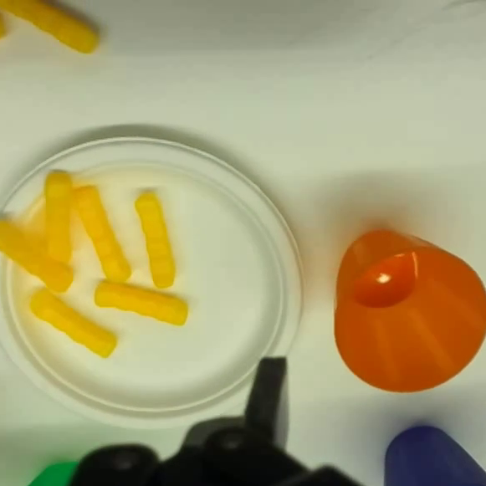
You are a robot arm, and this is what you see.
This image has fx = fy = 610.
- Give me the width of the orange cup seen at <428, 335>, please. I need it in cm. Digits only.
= 7.9
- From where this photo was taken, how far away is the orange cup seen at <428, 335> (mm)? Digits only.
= 315
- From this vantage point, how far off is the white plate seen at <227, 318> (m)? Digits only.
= 0.376
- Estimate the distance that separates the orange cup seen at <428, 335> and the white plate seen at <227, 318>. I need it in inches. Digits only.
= 5.1
